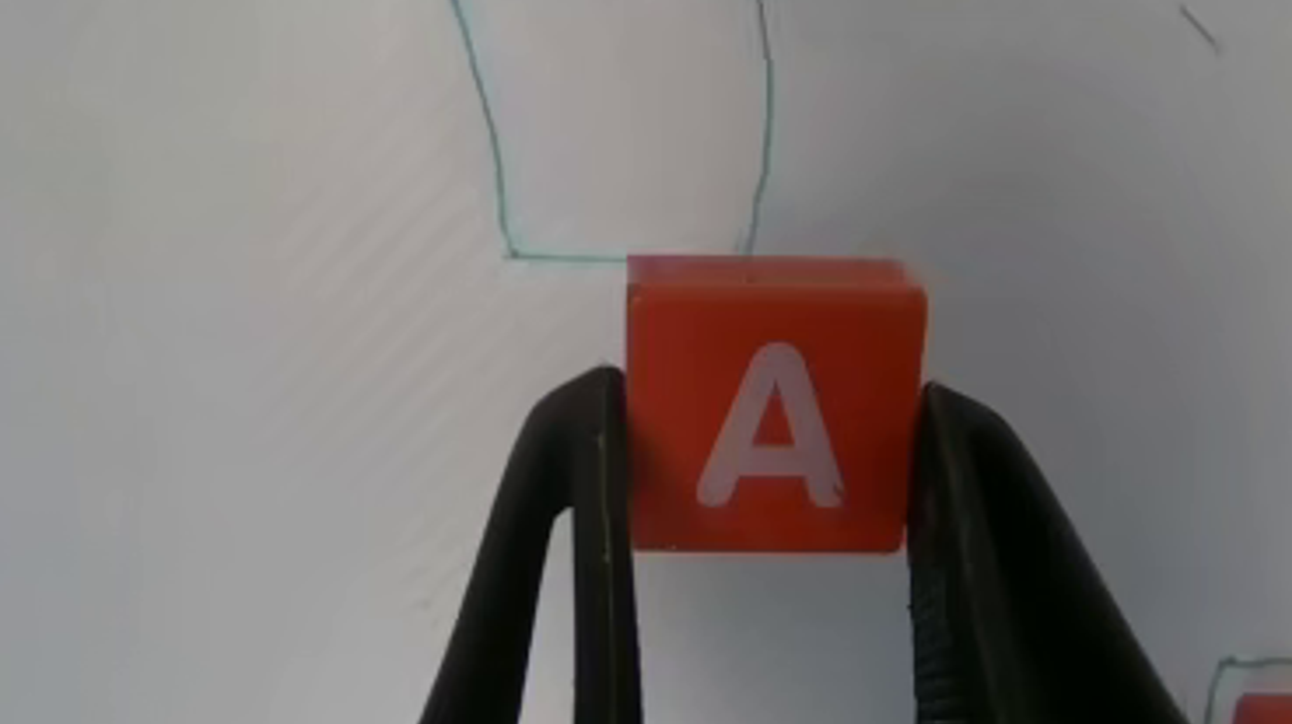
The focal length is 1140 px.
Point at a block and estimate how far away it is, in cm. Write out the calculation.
Position in the image: (772, 337)
Edges: (628, 403), (915, 403)
Size in pixels = 915 - 628 = 287 px
Actual size ≈ 3.0 cm
Depth = focal length * actual size / size in pixels = 1140 * 3.0 / 287 = 11.9 cm
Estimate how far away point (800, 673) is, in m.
0.218
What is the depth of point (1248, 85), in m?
0.180
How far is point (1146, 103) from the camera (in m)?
0.181
